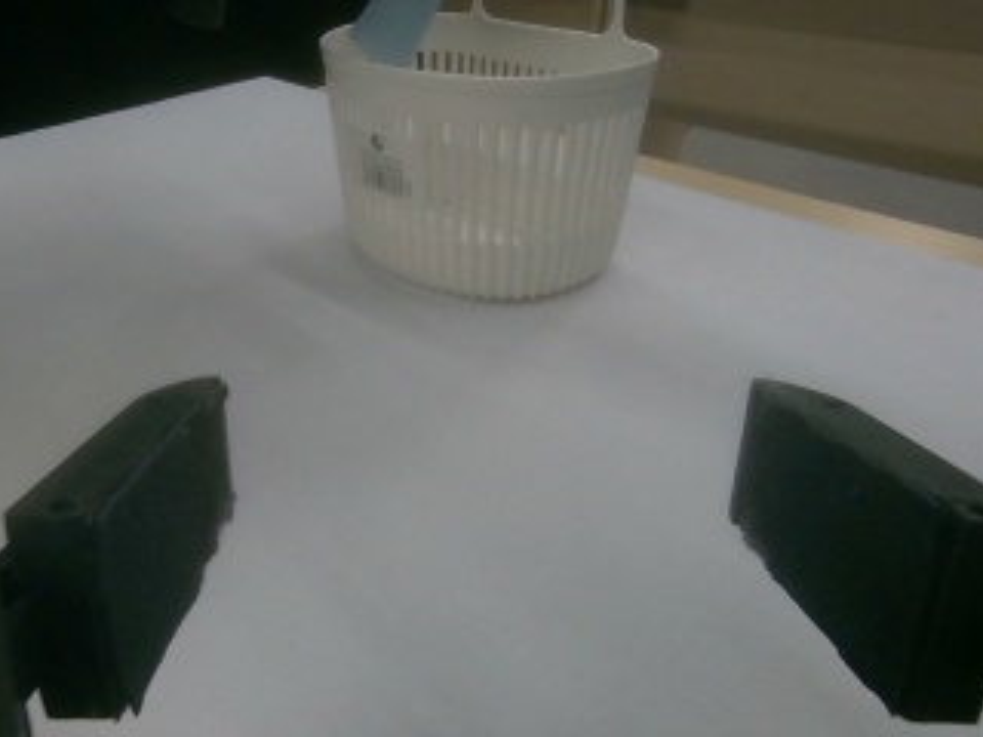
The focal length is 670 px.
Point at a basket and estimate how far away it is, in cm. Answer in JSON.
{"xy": [489, 136], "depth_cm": 27.1}
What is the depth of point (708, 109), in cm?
163.3
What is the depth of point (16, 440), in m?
0.241
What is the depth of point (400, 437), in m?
0.244
